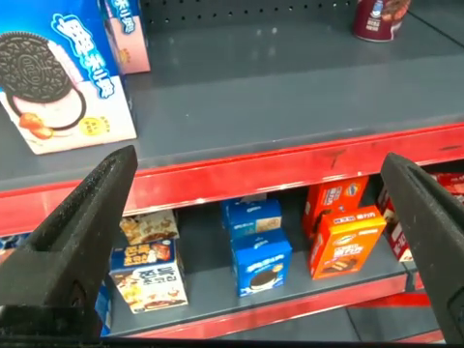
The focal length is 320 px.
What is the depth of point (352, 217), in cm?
53.3
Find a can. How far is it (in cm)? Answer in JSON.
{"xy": [381, 14], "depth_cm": 41.6}
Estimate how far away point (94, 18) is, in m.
0.219
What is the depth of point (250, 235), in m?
0.567
